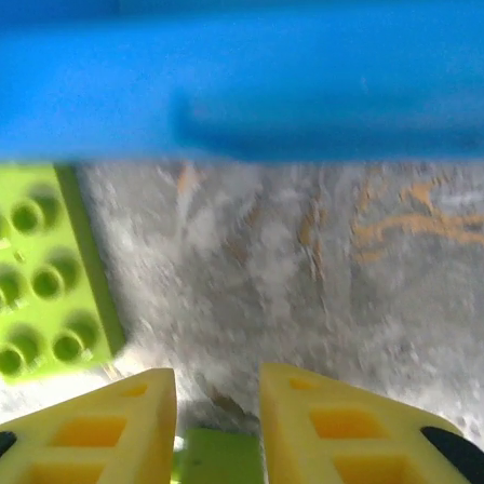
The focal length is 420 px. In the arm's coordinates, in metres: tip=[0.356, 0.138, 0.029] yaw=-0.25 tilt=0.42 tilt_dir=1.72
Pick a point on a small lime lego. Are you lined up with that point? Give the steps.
Small lime lego: at (214, 458)
Where the gripper would land: (227, 359)
Gap right in the picture ≈ -0.002 m
Gap up in the picture ≈ -0.020 m
Picture right, in the arm's axes = (cos(yaw), sin(yaw)) = (cos(-0.25), sin(-0.25)) = (0.969, -0.247)
Picture up, in the arm's axes = (-sin(yaw), cos(yaw)) = (0.247, 0.969)
Move = gap right × picture right + gap up × picture up = -0.002 × (0.969, -0.247) + (-0.020) × (0.247, 0.969) = (-0.007, -0.019) m
Goal = tip + move = (0.356, 0.138) + (-0.007, -0.019) = (0.349, 0.119) m
Distance to move = √((-0.007)² + (-0.019)²) = 0.02025 m
Lined up (within 0.02 m)? 0.02025 ≥ 0.02, so no
